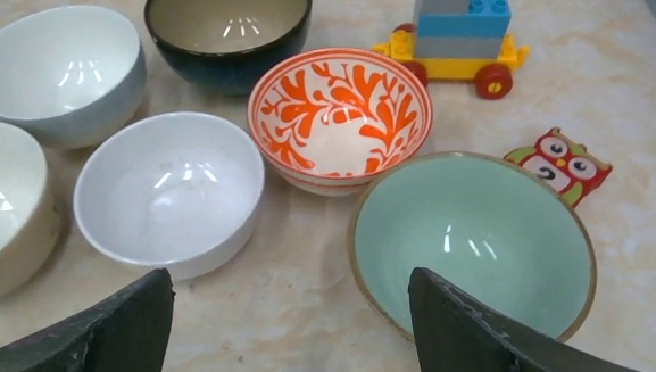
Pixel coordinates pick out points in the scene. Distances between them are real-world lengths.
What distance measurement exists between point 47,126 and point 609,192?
1.230ft

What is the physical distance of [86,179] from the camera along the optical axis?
28.7cm

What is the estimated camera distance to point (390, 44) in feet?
1.302

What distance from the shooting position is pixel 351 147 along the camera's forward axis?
13.70 inches

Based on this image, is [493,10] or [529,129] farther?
[529,129]

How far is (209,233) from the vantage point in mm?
317

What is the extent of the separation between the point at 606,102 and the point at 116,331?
1.336ft

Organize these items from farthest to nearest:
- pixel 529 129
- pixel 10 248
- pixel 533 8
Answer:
pixel 533 8
pixel 529 129
pixel 10 248

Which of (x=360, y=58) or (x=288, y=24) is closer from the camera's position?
(x=360, y=58)

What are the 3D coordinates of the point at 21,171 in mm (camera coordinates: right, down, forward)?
(-199, -10, 308)

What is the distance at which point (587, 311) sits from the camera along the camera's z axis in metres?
0.225

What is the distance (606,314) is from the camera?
0.952 feet

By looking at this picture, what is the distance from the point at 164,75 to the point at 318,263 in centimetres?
22.0

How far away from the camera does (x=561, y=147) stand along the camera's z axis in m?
0.344

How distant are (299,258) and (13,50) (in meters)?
0.261

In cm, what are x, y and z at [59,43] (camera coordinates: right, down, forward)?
(-20.4, -10.8, 36.7)

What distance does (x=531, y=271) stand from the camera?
266 millimetres

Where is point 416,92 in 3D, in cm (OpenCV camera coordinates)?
(5.6, -5.9, 32.2)

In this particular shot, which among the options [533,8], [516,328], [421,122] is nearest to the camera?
[516,328]

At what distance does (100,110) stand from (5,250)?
10.8cm

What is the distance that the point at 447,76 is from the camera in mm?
398

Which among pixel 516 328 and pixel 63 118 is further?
pixel 63 118

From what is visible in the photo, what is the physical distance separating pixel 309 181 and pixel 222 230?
0.249ft
